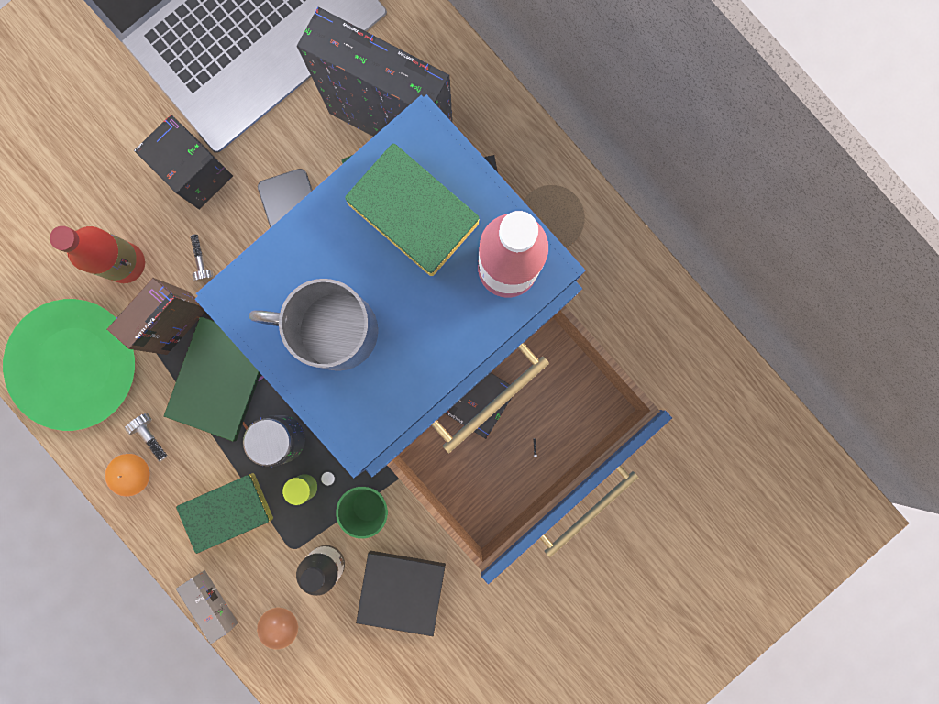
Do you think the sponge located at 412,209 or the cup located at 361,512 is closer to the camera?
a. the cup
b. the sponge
b
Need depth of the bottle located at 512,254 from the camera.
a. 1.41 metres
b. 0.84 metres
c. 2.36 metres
b
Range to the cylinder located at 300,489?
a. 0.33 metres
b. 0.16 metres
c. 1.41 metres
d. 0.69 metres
c
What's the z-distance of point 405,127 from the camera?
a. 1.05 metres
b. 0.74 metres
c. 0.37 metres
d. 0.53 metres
a
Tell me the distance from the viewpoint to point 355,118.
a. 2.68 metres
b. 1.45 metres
b
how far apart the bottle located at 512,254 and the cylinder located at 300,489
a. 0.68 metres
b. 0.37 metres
a
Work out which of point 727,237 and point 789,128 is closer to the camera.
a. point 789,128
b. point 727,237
a
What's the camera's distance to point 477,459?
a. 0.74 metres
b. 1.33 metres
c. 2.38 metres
b
